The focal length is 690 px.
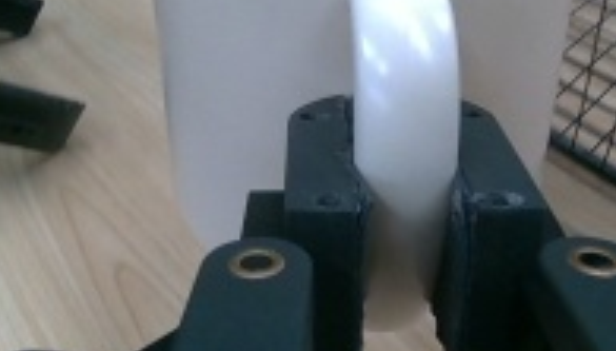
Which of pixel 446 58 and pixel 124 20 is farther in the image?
pixel 124 20

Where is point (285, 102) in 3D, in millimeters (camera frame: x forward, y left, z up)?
(98, 3, 11)

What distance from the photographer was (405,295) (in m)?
0.085

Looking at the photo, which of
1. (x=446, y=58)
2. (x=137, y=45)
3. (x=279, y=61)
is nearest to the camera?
(x=446, y=58)

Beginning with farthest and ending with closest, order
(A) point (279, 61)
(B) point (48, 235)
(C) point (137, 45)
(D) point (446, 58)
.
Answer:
(C) point (137, 45) > (B) point (48, 235) > (A) point (279, 61) > (D) point (446, 58)

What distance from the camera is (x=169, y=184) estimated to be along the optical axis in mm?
277

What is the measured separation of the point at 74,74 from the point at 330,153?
0.280m

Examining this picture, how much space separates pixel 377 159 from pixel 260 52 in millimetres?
27

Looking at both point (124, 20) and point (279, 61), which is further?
point (124, 20)

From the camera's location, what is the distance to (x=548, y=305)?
6.8 cm

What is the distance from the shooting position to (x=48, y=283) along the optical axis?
254 mm

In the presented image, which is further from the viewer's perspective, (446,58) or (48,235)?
(48,235)

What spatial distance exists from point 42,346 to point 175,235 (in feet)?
0.187

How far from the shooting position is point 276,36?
9.2 centimetres

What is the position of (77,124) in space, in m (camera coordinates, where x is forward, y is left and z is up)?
(0.308, 0.102, 0.023)

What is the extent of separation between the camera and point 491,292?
0.245 feet

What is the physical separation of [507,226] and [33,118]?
239 millimetres

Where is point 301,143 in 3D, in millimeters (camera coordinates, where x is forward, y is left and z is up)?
(84, 1, 4)

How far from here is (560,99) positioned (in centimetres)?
27.7

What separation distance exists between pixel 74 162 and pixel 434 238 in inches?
9.45

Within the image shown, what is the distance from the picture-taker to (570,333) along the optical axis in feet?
0.204

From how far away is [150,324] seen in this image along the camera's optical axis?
237 millimetres
